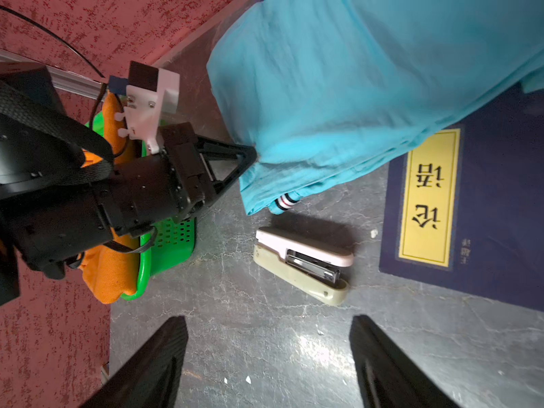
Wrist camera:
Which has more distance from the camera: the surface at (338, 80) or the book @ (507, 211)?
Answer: It's the surface at (338, 80).
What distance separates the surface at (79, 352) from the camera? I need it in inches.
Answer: I'd say 23.8 in.
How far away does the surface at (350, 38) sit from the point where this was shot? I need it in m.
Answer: It's about 0.204 m away.
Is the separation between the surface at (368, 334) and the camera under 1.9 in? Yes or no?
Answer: no
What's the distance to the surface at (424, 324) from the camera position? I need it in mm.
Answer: It's about 185 mm away.
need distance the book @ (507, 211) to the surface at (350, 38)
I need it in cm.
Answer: Close to 17.3 cm.
